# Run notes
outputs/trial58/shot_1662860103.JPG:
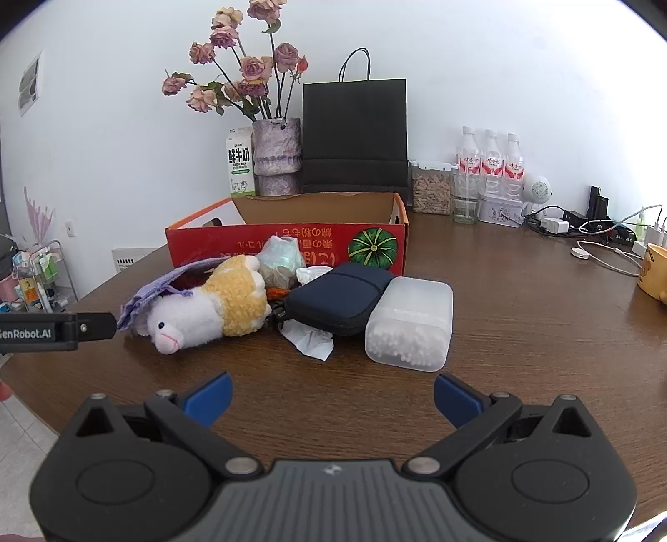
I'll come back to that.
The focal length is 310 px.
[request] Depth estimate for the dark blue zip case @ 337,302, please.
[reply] about 25.5 cm
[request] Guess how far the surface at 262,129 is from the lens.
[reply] about 66.7 cm
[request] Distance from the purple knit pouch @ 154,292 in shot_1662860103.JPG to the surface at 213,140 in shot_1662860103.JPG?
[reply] about 79.4 cm
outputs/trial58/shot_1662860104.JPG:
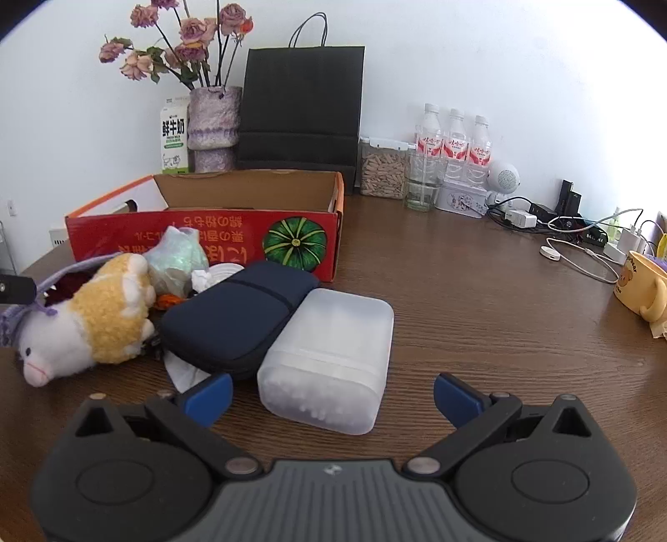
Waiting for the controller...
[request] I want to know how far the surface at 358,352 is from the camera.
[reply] about 16.3 cm
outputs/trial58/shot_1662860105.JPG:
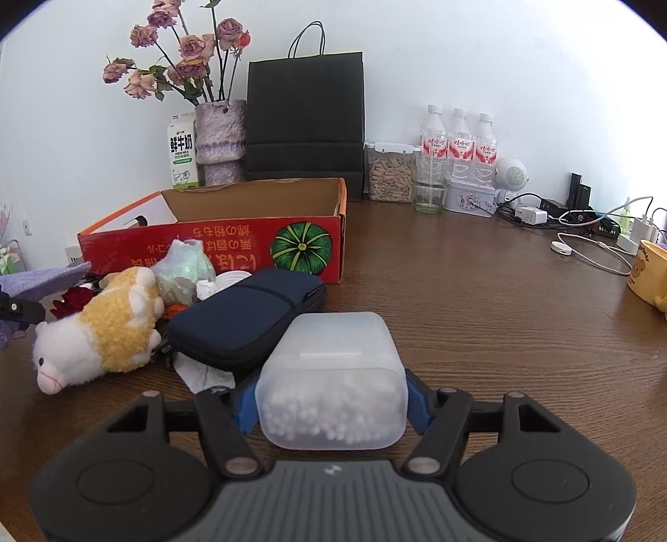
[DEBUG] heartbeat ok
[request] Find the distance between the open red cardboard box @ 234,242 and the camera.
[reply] about 28.3 cm
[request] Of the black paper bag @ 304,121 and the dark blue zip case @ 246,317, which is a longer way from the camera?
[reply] the black paper bag
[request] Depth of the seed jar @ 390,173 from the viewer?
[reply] about 59.2 cm
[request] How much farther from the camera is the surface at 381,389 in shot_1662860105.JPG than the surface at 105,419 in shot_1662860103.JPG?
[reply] 3.9 cm
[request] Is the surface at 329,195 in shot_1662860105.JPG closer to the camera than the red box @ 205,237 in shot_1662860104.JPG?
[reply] no
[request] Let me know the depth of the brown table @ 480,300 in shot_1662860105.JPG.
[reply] about 28.5 cm
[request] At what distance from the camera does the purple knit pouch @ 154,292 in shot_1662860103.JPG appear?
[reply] about 24.6 cm
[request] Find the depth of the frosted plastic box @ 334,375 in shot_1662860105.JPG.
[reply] about 10.7 cm
